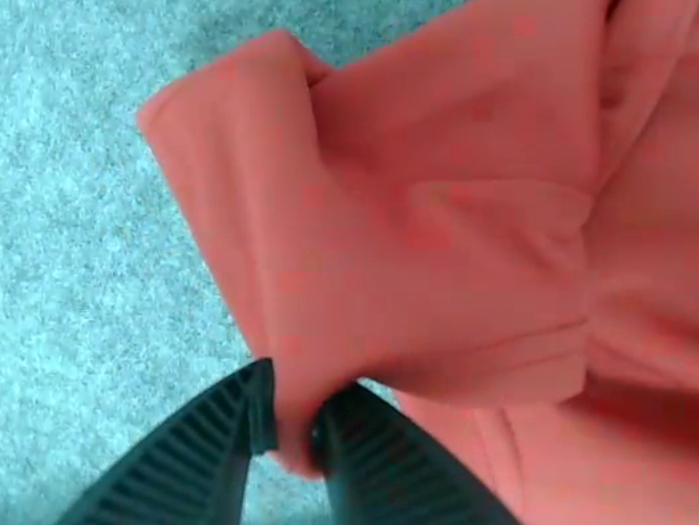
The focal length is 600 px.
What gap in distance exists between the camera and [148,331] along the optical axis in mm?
215

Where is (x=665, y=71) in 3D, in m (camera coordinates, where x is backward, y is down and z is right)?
(-0.153, -0.047, 0.078)

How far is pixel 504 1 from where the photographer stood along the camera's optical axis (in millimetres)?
151

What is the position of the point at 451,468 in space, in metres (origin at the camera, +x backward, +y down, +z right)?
(-0.096, 0.033, 0.016)

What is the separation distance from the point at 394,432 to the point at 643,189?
9.8 cm

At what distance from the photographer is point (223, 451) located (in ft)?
0.330

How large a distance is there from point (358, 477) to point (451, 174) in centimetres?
8.7

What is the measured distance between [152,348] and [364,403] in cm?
12.4

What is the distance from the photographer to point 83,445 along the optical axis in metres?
0.231

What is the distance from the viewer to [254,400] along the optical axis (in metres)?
0.117

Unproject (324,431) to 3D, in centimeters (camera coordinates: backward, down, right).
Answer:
(-11.5, 3.3, -0.5)

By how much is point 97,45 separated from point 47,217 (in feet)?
0.210

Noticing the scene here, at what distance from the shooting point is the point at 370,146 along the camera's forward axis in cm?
15.8

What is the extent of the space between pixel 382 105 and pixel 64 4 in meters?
0.121

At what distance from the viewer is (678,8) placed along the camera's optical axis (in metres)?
0.148

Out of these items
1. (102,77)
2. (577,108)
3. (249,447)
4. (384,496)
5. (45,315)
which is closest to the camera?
(384,496)

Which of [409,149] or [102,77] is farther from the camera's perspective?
[102,77]

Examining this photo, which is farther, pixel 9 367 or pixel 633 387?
pixel 9 367

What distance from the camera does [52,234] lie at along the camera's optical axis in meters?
0.216

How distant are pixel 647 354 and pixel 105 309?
0.177 metres

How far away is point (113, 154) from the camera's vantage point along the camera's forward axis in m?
0.205

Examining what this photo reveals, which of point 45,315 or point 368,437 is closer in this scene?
point 368,437

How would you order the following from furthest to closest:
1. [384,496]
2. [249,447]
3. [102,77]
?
1. [102,77]
2. [249,447]
3. [384,496]
